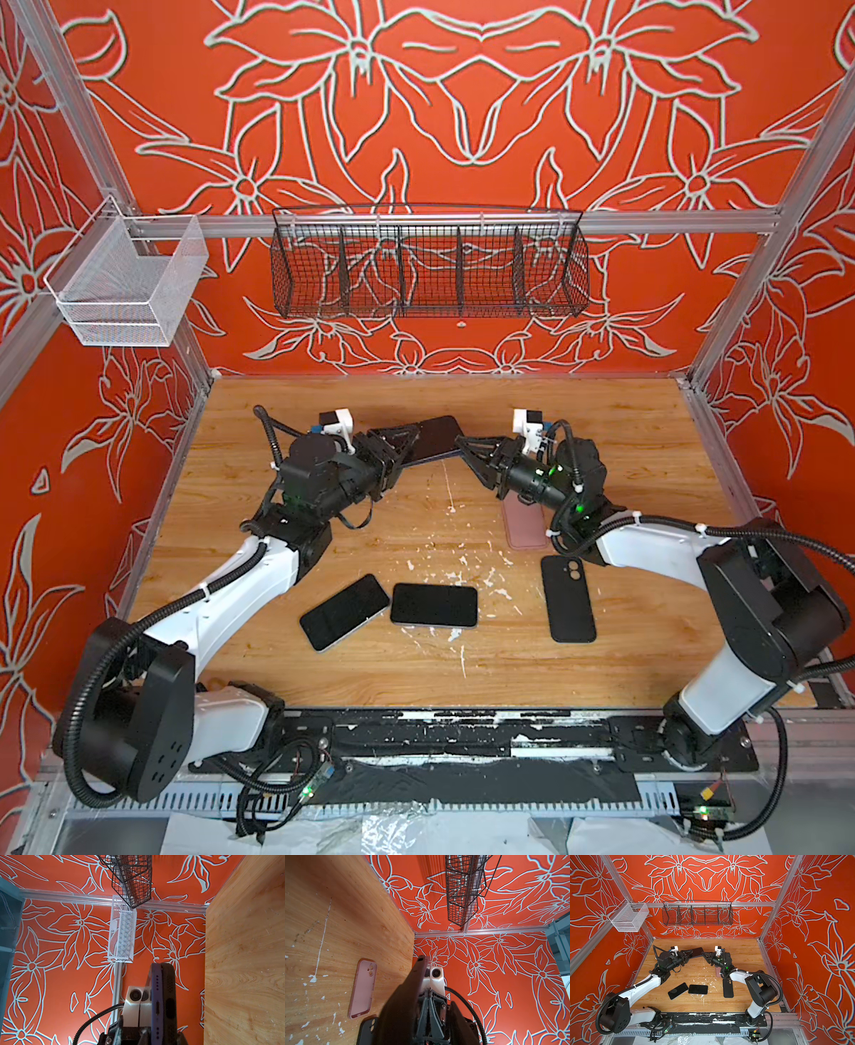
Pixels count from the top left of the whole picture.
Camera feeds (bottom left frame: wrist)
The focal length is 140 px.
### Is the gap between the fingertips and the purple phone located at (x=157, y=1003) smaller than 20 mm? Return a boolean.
false

